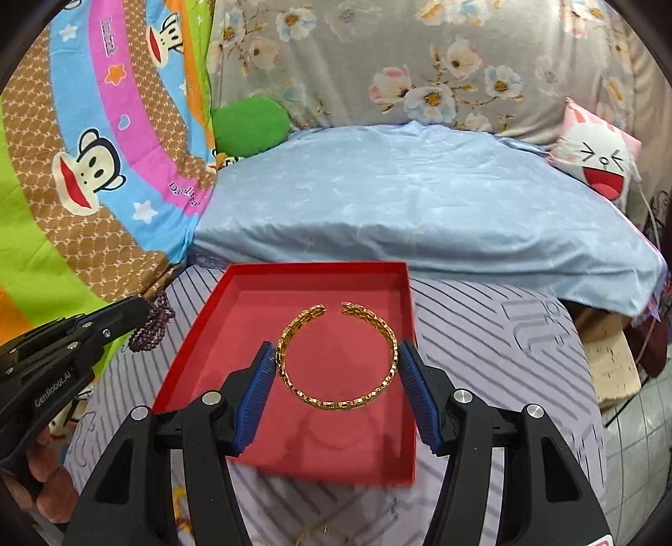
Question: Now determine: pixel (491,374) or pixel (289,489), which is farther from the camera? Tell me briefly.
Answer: pixel (491,374)

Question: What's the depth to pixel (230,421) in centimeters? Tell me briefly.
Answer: It's 6.9 cm away.

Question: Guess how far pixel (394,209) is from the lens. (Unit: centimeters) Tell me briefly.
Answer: The camera is 43.4 cm from pixel (394,209).

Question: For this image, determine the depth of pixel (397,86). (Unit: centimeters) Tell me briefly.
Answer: The depth is 80.7 cm.

